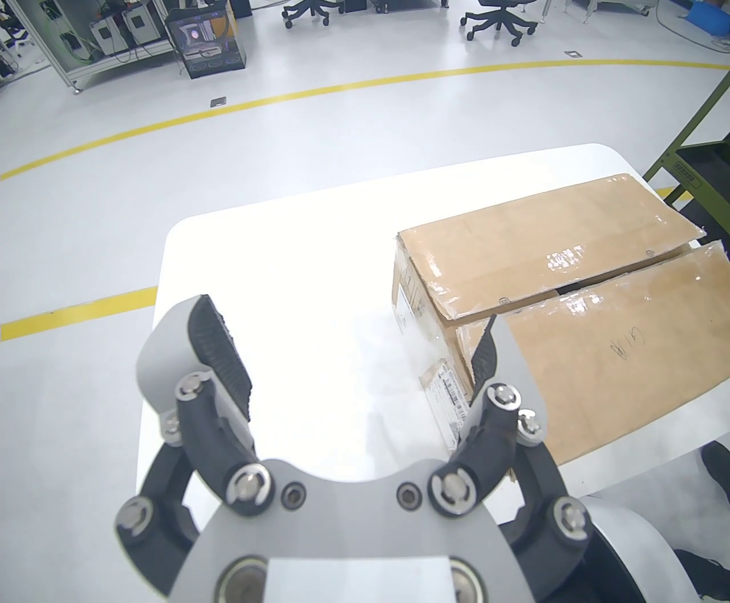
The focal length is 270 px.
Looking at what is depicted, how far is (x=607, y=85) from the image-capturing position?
1862mm

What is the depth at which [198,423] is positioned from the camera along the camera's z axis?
0.222 feet

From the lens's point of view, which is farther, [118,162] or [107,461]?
[118,162]

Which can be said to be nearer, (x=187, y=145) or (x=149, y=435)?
(x=149, y=435)

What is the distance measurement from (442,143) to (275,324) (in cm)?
164.3

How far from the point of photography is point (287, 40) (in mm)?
2361

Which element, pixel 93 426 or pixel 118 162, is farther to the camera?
pixel 118 162

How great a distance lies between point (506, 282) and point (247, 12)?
4.21 metres

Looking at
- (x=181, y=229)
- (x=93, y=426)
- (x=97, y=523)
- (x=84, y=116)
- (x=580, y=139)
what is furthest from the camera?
(x=84, y=116)

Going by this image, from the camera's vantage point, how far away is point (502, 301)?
0.24 meters

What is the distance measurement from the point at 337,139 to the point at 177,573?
1.91 meters

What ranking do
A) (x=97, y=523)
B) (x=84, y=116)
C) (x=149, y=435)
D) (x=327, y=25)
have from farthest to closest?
(x=327, y=25), (x=84, y=116), (x=97, y=523), (x=149, y=435)

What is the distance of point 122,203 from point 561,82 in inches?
121.97

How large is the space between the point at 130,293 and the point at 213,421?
149.2 cm

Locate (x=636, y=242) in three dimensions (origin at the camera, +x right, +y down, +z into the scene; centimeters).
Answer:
(29.1, -6.4, 26.1)

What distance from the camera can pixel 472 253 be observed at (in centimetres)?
27.0

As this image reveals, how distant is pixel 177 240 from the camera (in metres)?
0.52

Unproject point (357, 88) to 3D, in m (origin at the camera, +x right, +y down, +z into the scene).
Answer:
(0.024, -1.548, 1.902)

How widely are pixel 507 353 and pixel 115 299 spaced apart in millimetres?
1572

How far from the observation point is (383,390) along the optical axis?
0.38m

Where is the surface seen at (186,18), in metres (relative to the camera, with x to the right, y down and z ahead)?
(-1.244, -2.108, 1.804)

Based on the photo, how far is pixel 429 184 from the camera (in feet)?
1.79

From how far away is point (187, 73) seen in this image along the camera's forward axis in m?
2.15
